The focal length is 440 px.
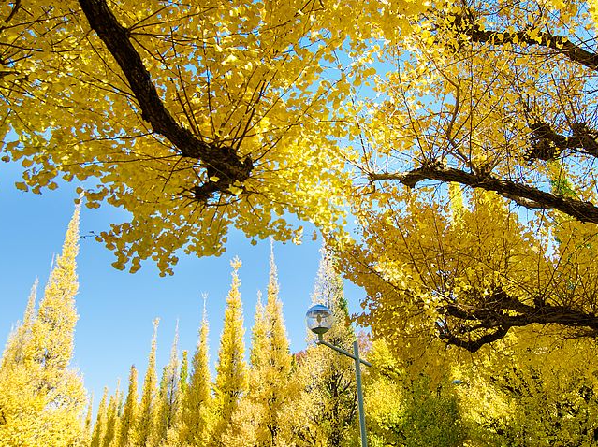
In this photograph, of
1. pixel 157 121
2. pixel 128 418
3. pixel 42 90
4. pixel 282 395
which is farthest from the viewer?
pixel 128 418

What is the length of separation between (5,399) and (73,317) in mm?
4517

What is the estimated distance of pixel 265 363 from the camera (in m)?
20.4

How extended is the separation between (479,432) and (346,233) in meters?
12.2

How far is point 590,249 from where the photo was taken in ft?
19.7

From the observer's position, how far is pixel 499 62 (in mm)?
4566

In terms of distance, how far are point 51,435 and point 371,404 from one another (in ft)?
43.6

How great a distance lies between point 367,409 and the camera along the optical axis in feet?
56.3

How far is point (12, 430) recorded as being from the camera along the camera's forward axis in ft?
54.5

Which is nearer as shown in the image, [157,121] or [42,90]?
[157,121]

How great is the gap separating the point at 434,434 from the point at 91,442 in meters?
49.5

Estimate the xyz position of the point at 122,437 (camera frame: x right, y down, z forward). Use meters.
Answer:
(-14.97, 18.09, 35.96)

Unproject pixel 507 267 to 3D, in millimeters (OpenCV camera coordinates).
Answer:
(2788, 600, 5837)

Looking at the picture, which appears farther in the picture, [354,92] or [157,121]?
[354,92]

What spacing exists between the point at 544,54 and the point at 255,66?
9.17 feet

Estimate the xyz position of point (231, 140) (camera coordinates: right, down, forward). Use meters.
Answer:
(-0.52, -0.63, 3.36)

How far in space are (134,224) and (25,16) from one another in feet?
5.59

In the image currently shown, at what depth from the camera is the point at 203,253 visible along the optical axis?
398 centimetres

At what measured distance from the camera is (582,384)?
11966 mm

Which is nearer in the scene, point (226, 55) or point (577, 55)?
point (226, 55)

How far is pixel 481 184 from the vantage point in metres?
4.60

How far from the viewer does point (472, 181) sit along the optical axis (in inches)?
183

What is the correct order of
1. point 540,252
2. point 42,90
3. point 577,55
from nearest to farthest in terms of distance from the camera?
point 42,90
point 577,55
point 540,252
